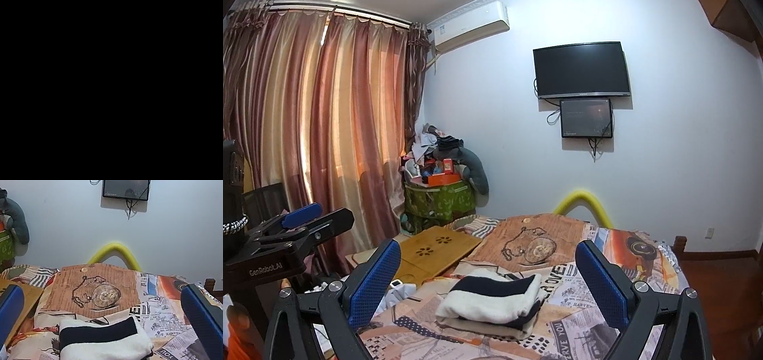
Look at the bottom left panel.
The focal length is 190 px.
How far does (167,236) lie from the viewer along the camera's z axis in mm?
1710

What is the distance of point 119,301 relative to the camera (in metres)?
0.817

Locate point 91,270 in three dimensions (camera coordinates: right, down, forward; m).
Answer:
(-0.104, 0.006, 0.998)

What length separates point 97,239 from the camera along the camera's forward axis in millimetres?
1724

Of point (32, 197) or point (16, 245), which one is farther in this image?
point (16, 245)

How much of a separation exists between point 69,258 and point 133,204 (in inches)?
31.40

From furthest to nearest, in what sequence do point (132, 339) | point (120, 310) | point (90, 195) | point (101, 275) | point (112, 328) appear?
point (90, 195) > point (101, 275) > point (120, 310) > point (112, 328) > point (132, 339)

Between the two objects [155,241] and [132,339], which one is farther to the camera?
[155,241]

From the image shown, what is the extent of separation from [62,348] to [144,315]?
1.157 feet

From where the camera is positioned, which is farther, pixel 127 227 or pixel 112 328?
pixel 127 227

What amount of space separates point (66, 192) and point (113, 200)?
44.7 cm

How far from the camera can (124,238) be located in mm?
1719

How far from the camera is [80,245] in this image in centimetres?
174.6

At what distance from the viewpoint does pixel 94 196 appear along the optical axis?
5.202 feet

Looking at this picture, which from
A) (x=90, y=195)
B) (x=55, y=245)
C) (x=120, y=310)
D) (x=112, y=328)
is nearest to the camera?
(x=112, y=328)

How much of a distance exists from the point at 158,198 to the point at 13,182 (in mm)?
1426

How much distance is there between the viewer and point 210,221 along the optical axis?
5.420 ft

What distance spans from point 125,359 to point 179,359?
0.171 meters

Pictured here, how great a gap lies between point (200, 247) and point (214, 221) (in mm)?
303

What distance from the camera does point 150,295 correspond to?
34.83 inches

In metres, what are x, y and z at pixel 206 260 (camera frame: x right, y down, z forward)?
(0.988, -0.065, 1.801)

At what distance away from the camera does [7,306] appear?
98 mm

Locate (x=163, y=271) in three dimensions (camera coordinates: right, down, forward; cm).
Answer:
(51.6, 2.9, 183.7)
